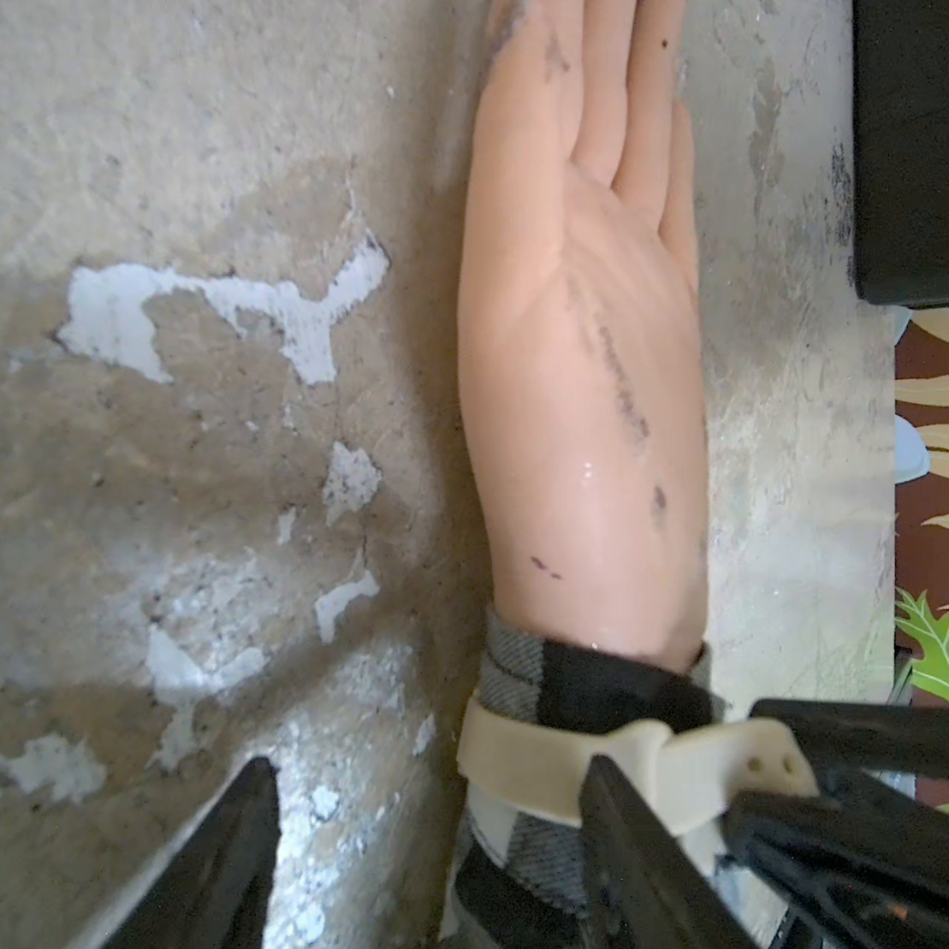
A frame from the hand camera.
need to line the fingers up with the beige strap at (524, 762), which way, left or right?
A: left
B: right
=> B: right
